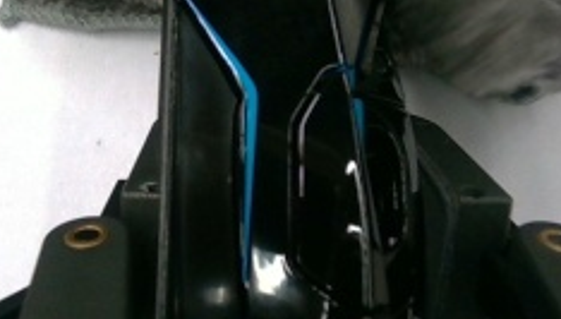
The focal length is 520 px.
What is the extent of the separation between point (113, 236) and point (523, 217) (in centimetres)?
10.6

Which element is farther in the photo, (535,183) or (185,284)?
(535,183)

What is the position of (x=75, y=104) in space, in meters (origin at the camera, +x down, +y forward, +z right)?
(-0.015, 0.140, -0.057)

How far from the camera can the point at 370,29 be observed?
7.6 cm

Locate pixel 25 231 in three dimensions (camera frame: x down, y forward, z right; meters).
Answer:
(0.018, 0.130, -0.065)

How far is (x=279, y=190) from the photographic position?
0.071 metres

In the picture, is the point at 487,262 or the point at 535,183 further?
the point at 535,183

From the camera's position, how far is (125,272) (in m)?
0.062

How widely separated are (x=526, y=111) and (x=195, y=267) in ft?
0.360

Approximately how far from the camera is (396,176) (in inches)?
2.95

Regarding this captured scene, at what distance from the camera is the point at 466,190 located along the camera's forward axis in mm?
73

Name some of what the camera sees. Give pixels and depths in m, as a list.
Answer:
- toy car (276, 121): 0.073 m

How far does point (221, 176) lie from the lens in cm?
7.2

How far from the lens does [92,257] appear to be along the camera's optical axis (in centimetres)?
6.3

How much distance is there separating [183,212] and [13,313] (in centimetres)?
2.5

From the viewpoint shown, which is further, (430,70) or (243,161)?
(430,70)

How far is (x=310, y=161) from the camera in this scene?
0.237 ft

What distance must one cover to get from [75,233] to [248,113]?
28mm
